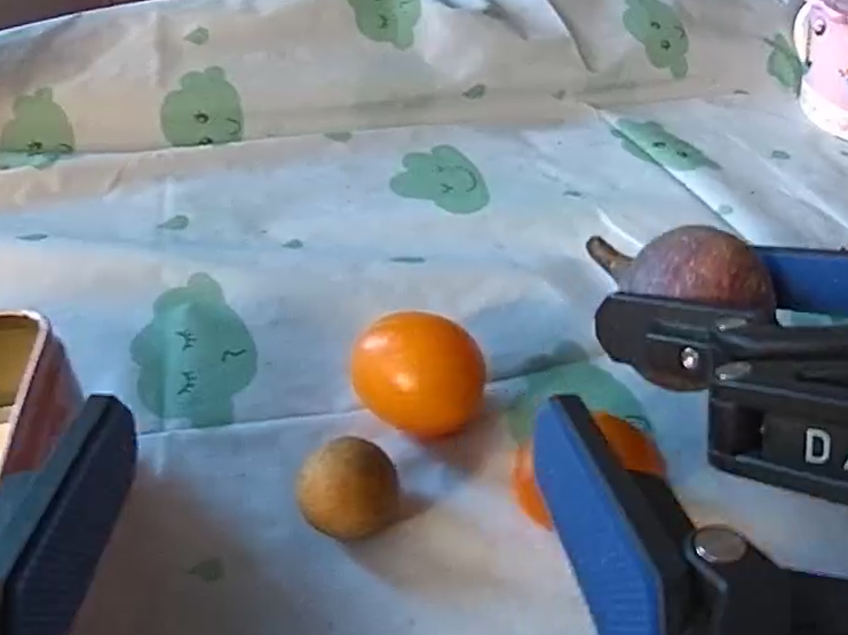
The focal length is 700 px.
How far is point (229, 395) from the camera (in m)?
0.215
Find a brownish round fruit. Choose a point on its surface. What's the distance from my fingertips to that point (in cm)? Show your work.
Where the fingertips would meet: pixel (330, 408), depth ≈ 13.1 cm
Brownish round fruit: pixel (348, 489), depth ≈ 16.1 cm
Forward = object depth - fingertip depth = 16.1 - 13.1 = 3.0 cm
Right of the fingertips ≈ 0.4 cm
Down from the fingertips ≈ 2.9 cm
Distance = sqrt(forward^2 + right^2 + down^2) = sqrt(3.0^2 + 0.4^2 + 2.9^2) = 4.2 cm
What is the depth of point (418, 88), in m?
0.375
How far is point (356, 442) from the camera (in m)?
0.173
